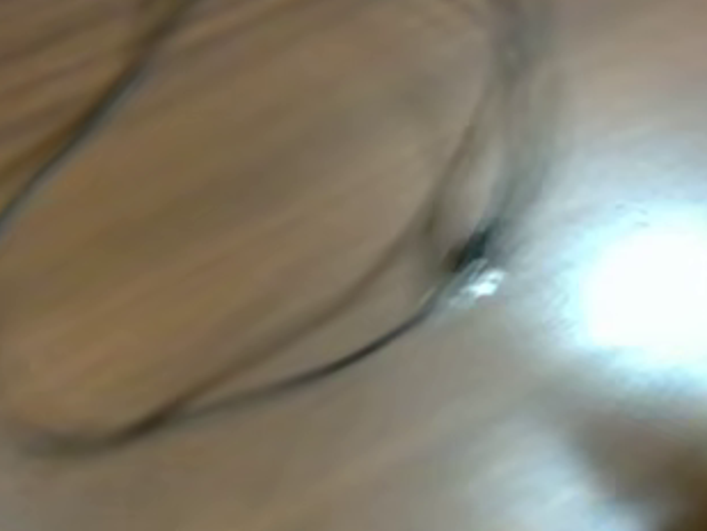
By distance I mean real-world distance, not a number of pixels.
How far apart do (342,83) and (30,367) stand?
6.00 inches

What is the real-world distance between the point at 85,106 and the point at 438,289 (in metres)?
0.148

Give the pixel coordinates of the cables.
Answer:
(117, 431)

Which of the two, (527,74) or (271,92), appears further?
(527,74)

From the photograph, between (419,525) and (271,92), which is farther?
(419,525)

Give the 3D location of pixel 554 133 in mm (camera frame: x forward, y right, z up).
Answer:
(307, 81, 52)

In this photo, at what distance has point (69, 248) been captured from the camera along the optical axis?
258 millimetres

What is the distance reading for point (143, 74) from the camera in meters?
0.259

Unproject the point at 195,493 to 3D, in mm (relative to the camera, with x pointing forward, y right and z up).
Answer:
(279, -61, -88)

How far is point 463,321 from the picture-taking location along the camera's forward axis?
0.998ft

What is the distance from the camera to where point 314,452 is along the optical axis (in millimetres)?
292

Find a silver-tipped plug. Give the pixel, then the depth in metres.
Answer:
(472,273), 0.303 metres

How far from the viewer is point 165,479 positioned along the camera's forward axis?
0.275 metres

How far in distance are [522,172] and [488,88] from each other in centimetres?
3.6

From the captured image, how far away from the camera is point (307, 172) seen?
0.279 metres

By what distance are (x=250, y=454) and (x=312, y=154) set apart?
117 millimetres

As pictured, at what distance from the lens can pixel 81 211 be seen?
258mm

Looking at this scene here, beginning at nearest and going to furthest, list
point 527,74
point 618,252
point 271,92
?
point 271,92
point 527,74
point 618,252

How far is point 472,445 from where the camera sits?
1.022ft
